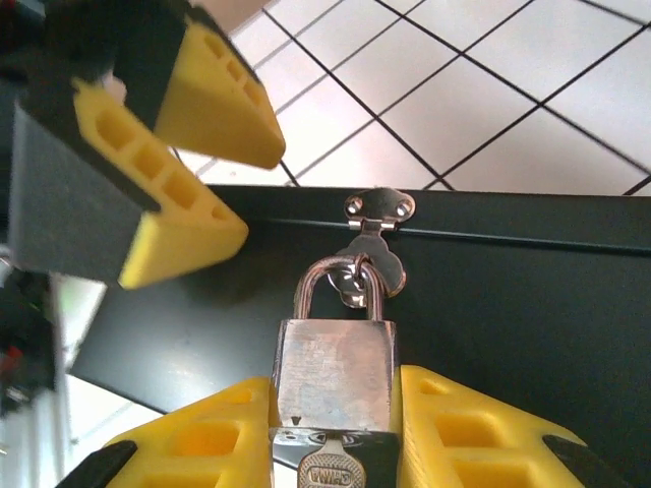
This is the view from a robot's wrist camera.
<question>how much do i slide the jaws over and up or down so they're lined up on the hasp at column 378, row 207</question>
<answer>Right: 14 mm, then up: 29 mm.</answer>
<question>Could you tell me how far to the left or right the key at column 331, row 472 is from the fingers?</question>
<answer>Left: 1 mm.</answer>
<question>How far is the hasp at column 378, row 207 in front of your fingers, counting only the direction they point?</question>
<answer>47 mm.</answer>
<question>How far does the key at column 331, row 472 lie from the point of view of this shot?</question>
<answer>75 mm.</answer>
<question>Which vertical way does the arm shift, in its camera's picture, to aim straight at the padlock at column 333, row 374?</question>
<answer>Up.</answer>
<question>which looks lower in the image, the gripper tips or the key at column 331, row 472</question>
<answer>The key at column 331, row 472.</answer>
